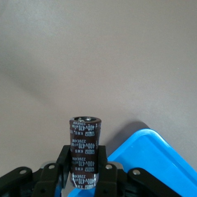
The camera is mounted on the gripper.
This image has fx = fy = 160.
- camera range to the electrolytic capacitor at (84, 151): 5.6 inches
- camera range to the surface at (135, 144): 14.4 inches
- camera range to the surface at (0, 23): 11.6 inches
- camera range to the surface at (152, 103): 13.9 inches
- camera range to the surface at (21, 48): 12.1 inches
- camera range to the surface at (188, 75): 13.7 inches
